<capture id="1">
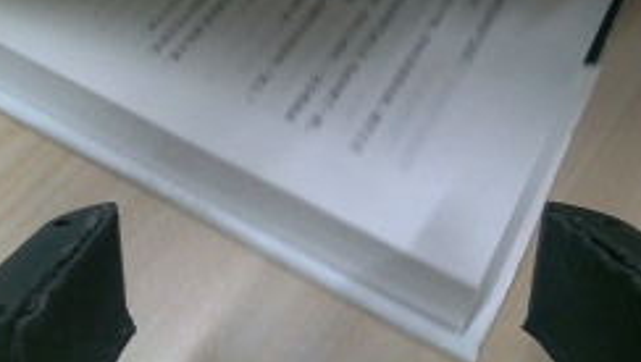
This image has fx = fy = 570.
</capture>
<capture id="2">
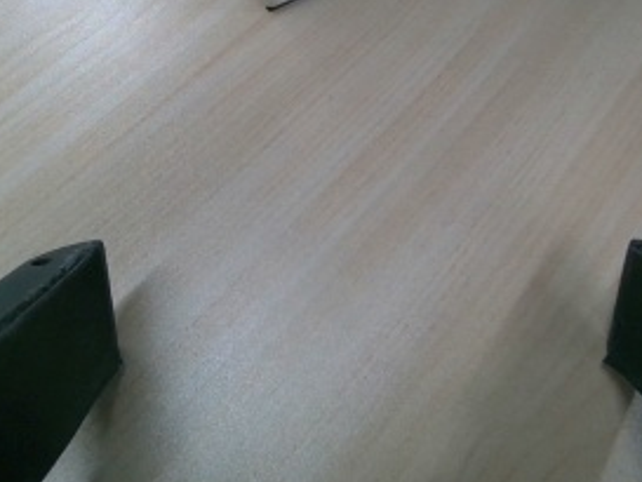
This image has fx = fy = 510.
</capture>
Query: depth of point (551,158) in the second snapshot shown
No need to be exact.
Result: In camera coordinates, point (551,158) in the second snapshot shown has a depth of 12 cm.
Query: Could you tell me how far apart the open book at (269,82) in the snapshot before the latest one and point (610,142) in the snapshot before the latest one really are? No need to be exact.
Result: Going straight from the open book at (269,82) in the snapshot before the latest one to point (610,142) in the snapshot before the latest one covers 10 cm.
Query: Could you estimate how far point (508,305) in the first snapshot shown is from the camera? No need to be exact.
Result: The distance from the camera to point (508,305) in the first snapshot shown is 14 cm.
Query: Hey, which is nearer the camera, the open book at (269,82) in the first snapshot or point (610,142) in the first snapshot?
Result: Of the open book at (269,82) in the first snapshot and point (610,142) in the first snapshot, the shallower in depth is the open book at (269,82) in the first snapshot.
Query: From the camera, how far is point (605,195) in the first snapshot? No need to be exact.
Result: Looking through the camera, point (605,195) in the first snapshot is about 16 cm away.
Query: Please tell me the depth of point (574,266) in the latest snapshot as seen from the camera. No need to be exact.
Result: From the lens, point (574,266) in the latest snapshot is about 11 cm away.
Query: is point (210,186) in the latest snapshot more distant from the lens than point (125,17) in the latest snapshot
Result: no
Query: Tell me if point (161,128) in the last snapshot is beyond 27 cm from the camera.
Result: no
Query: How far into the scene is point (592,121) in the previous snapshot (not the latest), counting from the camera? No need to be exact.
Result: Along the camera's viewing axis, point (592,121) in the previous snapshot (not the latest) is 17 cm out.
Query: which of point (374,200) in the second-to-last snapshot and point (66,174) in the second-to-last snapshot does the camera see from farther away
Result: Of point (374,200) in the second-to-last snapshot and point (66,174) in the second-to-last snapshot, the more distant from the viewpoint is point (66,174) in the second-to-last snapshot.
